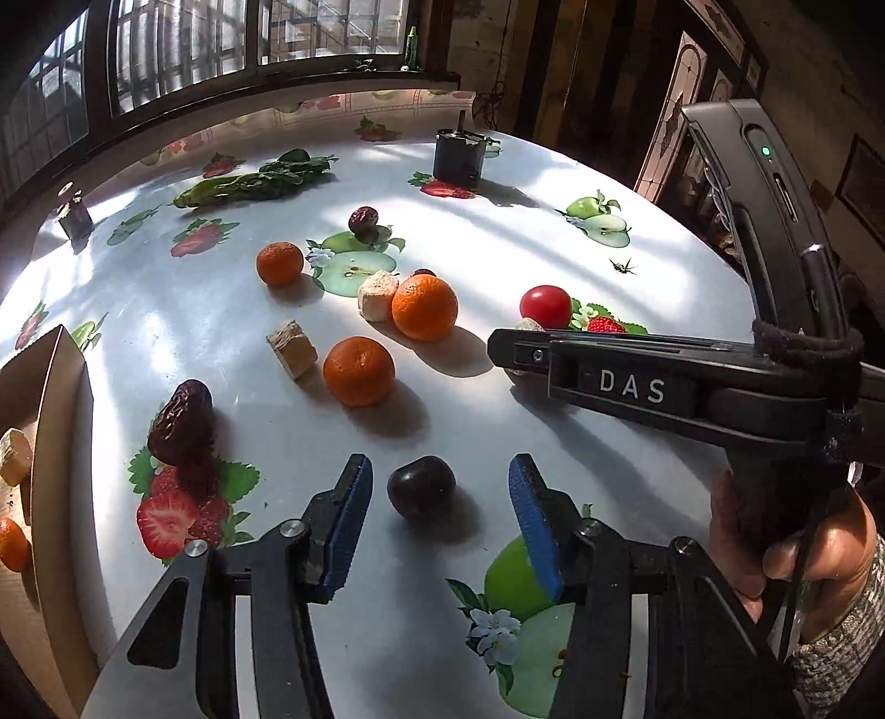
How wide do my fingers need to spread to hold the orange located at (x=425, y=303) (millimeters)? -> The orange located at (x=425, y=303) is roughly 35 mm across.
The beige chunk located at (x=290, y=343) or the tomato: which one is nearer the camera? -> Between the tomato and the beige chunk located at (x=290, y=343), the nearer to the camera turns out to be the beige chunk.
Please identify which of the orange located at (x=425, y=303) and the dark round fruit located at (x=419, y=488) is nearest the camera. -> Of the orange located at (x=425, y=303) and the dark round fruit located at (x=419, y=488), the lower depth value goes to the dark round fruit.
